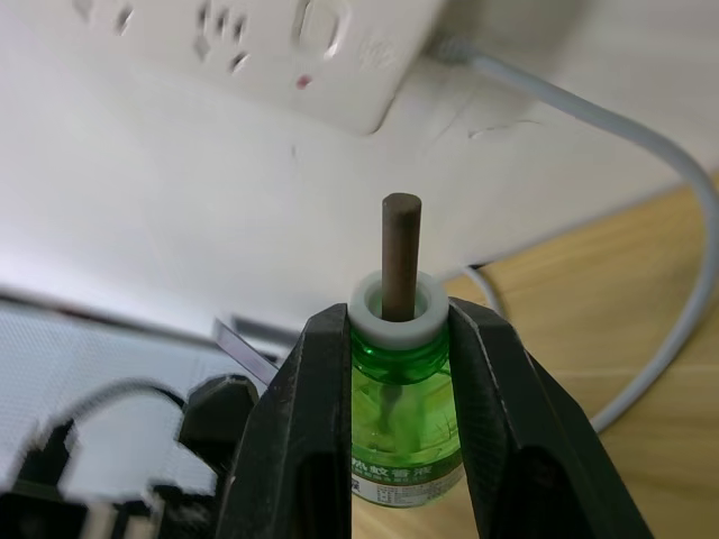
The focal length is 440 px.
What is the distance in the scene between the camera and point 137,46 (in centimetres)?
16.4

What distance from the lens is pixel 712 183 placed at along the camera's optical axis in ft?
0.64

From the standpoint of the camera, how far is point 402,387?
0.09m

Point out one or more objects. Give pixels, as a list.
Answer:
- bottle [401, 427]

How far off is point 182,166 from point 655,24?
296 millimetres

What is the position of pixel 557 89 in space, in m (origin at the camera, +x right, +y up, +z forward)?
(0.081, 0.075, 0.178)

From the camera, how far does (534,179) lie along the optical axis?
0.25 metres

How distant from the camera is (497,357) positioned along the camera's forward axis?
0.236 ft

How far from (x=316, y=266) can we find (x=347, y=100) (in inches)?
13.20

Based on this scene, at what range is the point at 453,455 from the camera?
0.10m

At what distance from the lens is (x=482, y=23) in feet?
0.53

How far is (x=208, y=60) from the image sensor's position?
0.17 m

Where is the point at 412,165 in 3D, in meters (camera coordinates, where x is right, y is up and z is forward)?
(0.031, 0.063, 0.264)

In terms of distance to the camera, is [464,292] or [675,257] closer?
[675,257]

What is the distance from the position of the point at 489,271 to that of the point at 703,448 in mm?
214

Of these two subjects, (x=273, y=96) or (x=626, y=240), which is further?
(x=626, y=240)

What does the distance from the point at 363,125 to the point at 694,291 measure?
0.17 m

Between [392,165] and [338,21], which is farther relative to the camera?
[392,165]
